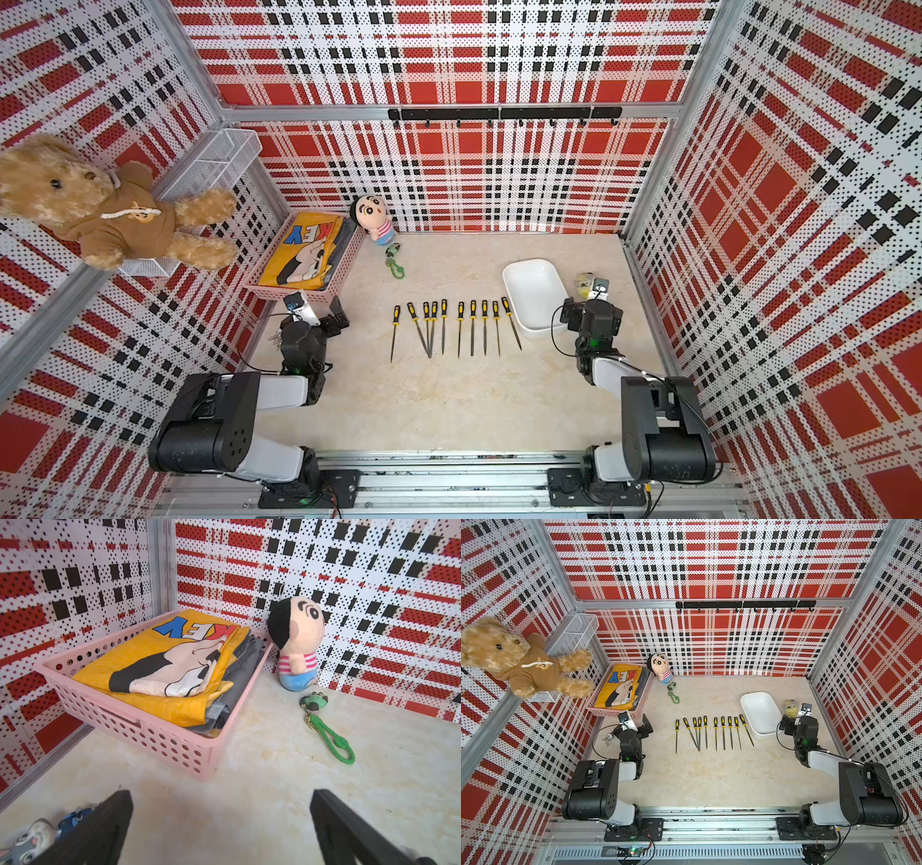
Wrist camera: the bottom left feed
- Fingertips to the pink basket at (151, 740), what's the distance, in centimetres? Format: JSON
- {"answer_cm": 16.2}
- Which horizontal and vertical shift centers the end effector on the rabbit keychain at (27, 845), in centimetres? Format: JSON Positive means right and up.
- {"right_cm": -15.1, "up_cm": -8.3}
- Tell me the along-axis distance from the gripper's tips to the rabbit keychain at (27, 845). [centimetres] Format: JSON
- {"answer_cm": 2.2}
